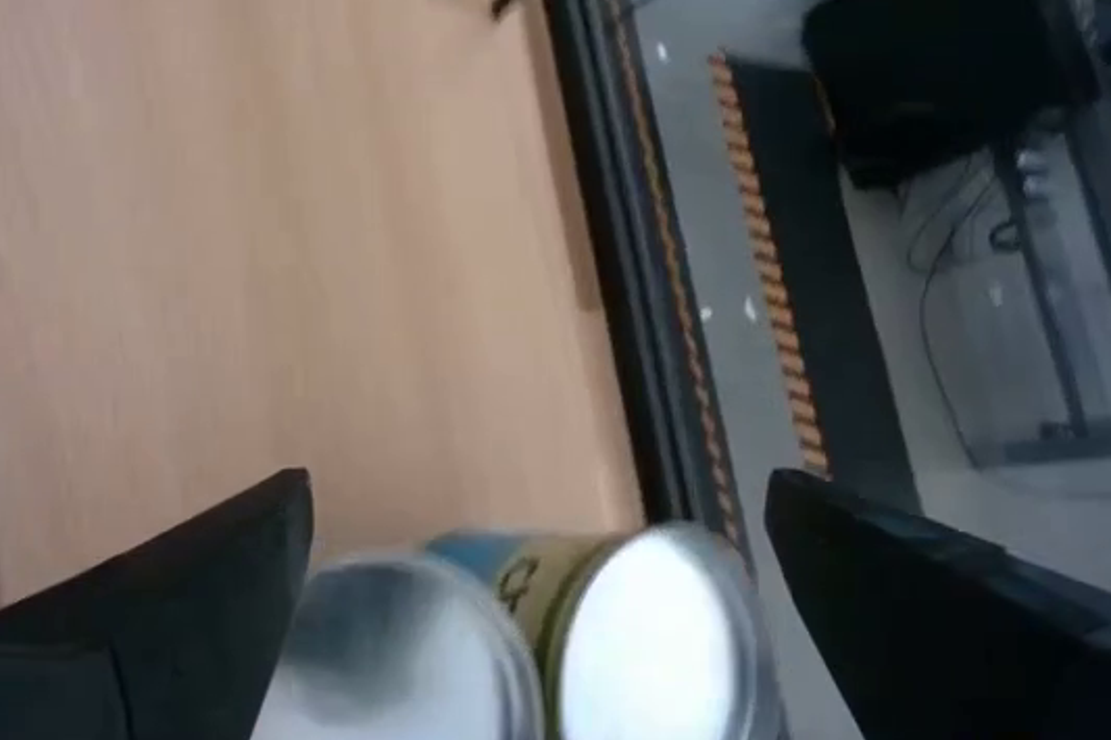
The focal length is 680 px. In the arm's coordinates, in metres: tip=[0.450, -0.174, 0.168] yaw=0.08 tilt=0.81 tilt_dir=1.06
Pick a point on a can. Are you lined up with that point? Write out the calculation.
Can: at (628, 603)
Spot straight below the gripper: (323, 533)
Offset right in the picture ~ 0.038 m
Offset up in the picture ~ -0.019 m
Picture right, in the arm's axes = (cos(yaw), sin(yaw)) = (cos(0.08), sin(0.08)) = (0.997, 0.080)
Picture up, in the arm's axes = (-sin(yaw), cos(yaw)) = (-0.080, 0.997)
Move = offset right * picture right + offset up * picture up = 0.038 * (0.997, 0.080) + (-0.019) * (-0.080, 0.997) = (0.039, -0.016) m
Target = tip + move = (0.450, -0.174) + (0.039, -0.016) = (0.489, -0.190) m
Distance to move = sqrt(0.039**2 + (-0.016)**2) = 0.042 m
Lined up (within 0.02 m)? 0.042 >= 0.02, so no
